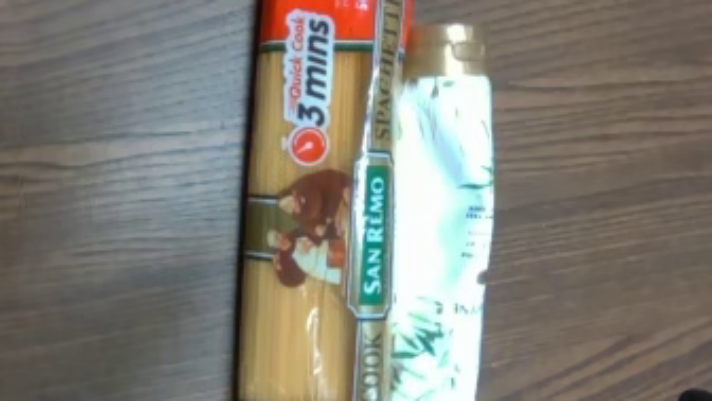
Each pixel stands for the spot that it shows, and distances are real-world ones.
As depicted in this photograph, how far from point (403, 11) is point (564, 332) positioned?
0.715 ft

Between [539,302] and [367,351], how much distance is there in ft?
0.43

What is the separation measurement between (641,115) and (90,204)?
332 mm

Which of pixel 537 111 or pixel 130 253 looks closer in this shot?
pixel 130 253

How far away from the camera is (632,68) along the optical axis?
1.443 ft

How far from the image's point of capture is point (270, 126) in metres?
0.34

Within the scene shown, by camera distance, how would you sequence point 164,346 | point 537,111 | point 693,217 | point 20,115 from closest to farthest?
1. point 20,115
2. point 164,346
3. point 537,111
4. point 693,217

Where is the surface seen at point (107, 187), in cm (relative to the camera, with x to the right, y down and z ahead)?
(-12.6, -0.6, 33.8)

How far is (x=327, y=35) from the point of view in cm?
33.3

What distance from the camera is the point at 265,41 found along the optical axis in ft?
1.12

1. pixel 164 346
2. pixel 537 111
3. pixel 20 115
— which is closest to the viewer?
pixel 20 115

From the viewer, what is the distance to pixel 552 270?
42.4 centimetres

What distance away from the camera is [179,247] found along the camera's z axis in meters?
0.35

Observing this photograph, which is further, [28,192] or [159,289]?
[159,289]

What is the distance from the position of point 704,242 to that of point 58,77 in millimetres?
402

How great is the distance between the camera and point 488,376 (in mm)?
412

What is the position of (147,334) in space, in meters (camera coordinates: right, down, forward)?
(-0.108, 0.068, 0.346)

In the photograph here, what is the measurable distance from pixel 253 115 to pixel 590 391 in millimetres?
264

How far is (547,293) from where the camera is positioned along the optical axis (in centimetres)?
42.3

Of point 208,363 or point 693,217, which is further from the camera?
point 693,217

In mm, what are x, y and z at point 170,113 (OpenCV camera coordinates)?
(-96, -45, 347)

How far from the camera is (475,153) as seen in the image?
355mm

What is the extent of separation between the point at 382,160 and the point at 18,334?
19.8 centimetres
